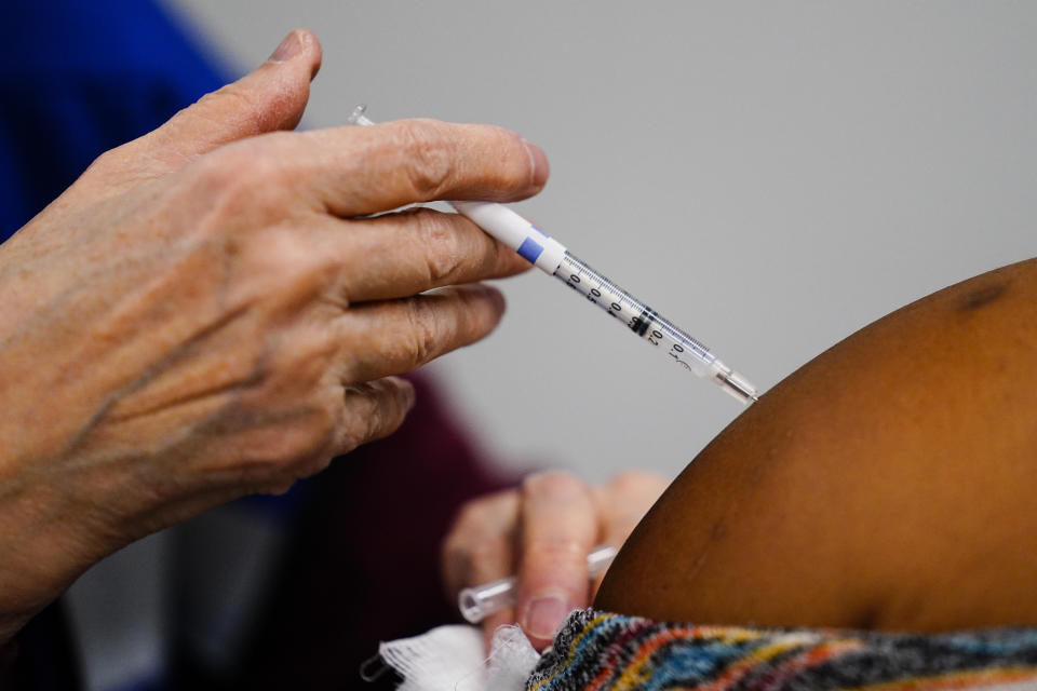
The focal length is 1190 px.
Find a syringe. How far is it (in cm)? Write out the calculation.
Pixel: (596, 287)
Edges: (350, 116), (755, 397)
Size in pixels = sqrt((755 - 350)**2 + (397 - 116)**2) = 493 px
Real size ~ 11.5 cm
Depth = focal length * real size / size in pixels = 1190 * 11.5 / 493 = 27.8 cm
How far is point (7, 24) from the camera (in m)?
0.353
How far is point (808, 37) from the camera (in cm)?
41.6
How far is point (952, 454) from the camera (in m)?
0.188
